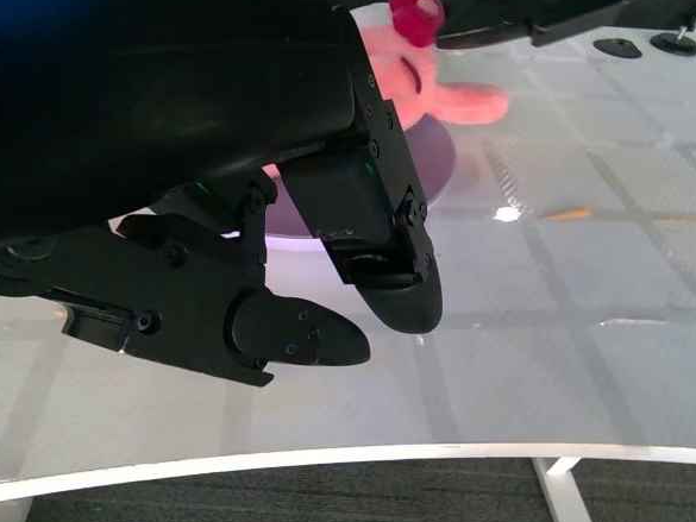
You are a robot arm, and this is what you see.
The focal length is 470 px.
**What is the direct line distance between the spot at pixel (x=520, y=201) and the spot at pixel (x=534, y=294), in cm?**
~8.9 cm

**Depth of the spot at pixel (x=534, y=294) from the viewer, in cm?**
~27.1 cm

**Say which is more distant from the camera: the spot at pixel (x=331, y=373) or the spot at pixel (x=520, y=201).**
The spot at pixel (x=520, y=201)

